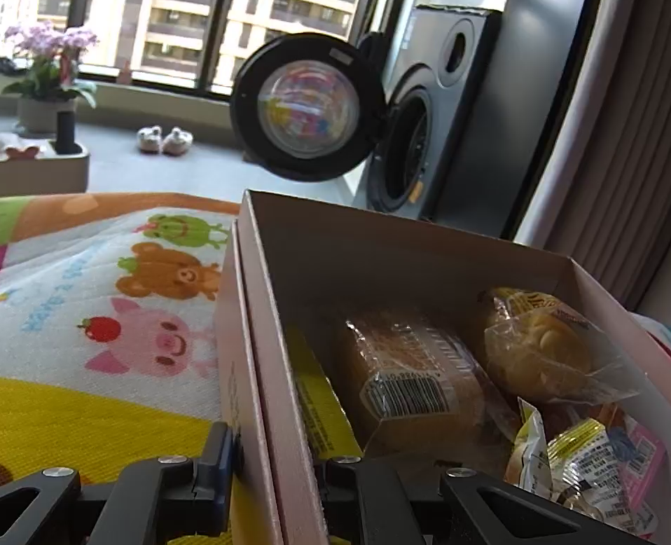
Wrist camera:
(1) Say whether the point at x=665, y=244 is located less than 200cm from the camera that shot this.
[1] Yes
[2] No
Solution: 1
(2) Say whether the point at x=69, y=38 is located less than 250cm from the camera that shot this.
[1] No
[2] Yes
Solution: 2
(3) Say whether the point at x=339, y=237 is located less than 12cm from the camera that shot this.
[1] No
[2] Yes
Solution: 1
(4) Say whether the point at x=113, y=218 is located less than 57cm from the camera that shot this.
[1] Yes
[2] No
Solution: 1
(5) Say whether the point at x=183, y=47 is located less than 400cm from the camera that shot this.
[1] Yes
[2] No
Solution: 1
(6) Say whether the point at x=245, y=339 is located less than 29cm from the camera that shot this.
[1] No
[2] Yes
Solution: 2
